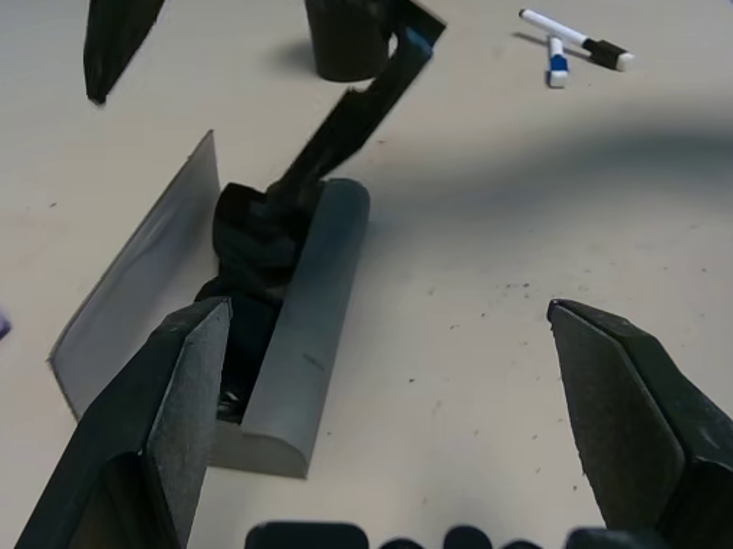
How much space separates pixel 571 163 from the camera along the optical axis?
1.050 ft

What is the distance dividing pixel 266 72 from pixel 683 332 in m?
0.37

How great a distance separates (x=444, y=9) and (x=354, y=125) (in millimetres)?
418

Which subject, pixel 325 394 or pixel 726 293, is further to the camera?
pixel 726 293

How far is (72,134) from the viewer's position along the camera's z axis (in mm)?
405

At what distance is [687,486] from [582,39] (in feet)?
1.37

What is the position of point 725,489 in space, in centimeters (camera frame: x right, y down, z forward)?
(4.4, 2.7, 7.3)

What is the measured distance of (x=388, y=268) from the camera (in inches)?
10.47

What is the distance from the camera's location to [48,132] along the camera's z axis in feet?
1.35

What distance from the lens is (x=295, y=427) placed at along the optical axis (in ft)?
0.61

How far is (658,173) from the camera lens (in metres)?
0.31

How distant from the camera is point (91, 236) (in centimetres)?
30.5

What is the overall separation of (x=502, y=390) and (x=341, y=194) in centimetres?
11.7

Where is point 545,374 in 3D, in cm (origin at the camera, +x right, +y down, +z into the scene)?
(6.6, 3.7, 21.4)

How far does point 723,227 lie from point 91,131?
40.4cm

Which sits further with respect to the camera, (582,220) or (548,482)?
(582,220)

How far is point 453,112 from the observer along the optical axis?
0.38 metres

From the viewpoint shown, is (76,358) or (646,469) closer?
(646,469)

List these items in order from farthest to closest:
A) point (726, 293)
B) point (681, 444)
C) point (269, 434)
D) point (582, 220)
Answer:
point (582, 220)
point (726, 293)
point (269, 434)
point (681, 444)

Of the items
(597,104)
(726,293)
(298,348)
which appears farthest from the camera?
(597,104)

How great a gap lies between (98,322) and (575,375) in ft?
0.54

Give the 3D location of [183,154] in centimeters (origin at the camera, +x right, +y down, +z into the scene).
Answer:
(-12.1, -8.0, 36.7)

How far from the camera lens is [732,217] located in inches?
10.75
